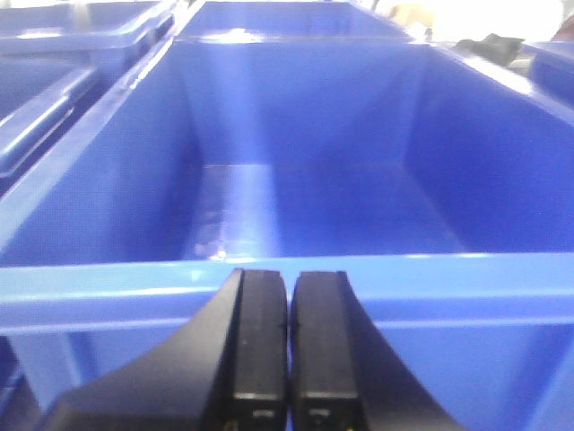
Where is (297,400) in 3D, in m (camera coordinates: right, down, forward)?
(0.003, 0.034, 0.073)

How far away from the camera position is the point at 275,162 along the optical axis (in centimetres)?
62.6

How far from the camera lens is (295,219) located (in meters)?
0.503

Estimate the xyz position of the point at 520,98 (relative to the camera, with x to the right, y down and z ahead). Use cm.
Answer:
(20.3, -8.1, 37.3)

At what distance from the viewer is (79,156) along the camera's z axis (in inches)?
10.00

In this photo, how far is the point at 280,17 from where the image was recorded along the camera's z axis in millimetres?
987

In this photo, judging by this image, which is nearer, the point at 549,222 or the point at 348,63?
the point at 549,222

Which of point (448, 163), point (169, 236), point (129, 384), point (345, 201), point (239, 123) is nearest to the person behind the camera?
point (129, 384)

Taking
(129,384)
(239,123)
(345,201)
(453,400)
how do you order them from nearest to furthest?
(129,384) → (453,400) → (345,201) → (239,123)

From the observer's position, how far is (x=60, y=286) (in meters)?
0.146

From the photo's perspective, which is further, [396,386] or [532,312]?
[532,312]

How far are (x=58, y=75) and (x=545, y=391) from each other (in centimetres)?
46.9

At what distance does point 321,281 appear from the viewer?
108mm

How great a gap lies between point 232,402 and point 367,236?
1.351ft

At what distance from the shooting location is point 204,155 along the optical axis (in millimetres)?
617

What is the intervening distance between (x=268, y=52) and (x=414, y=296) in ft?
1.537

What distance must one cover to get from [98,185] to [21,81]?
0.811 ft

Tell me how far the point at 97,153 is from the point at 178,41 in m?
0.316

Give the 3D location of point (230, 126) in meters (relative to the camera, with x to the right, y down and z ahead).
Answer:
(-0.062, -0.094, 0.600)

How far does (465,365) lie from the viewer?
186 millimetres

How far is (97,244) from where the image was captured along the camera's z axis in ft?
0.897
